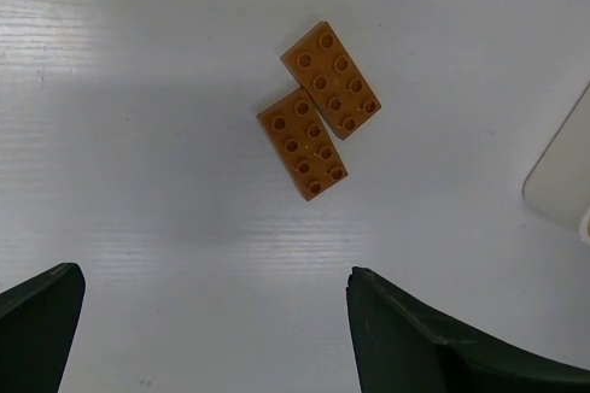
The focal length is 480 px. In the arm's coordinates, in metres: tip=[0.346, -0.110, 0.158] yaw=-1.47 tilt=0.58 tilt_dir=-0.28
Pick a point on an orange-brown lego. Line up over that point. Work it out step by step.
Orange-brown lego: pixel (319, 62)
Going straight down, the gripper lands at: (160, 171)
Offset right in the picture ≈ 0.091 m
Offset up in the picture ≈ 0.062 m
Picture right, in the arm's axes = (cos(yaw), sin(yaw)) = (cos(-1.47), sin(-1.47)) = (0.101, -0.995)
Picture up, in the arm's axes = (-sin(yaw), cos(yaw)) = (0.995, 0.101)
Move = offset right × picture right + offset up × picture up = 0.091 × (0.101, -0.995) + 0.062 × (0.995, 0.101) = (0.071, -0.084) m
Target = tip + move = (0.346, -0.110) + (0.071, -0.084) = (0.417, -0.194) m
Distance to move = √(0.071² + (-0.084)²) = 0.110 m
Lined up before the move (within 0.02 m)? 0.110 ≥ 0.02, so no
